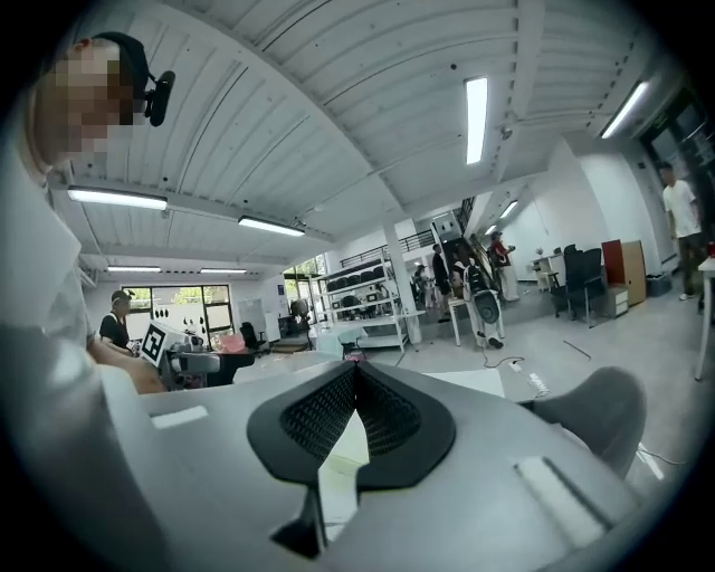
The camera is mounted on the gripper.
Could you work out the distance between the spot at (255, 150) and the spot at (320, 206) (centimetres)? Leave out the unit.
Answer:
121.1
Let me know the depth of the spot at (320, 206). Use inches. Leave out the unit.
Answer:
96.9
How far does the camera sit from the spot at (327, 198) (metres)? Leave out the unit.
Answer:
2.735
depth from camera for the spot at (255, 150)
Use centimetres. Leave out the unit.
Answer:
142.8
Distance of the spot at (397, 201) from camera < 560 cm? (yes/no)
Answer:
yes
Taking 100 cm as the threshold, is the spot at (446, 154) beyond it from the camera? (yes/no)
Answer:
yes
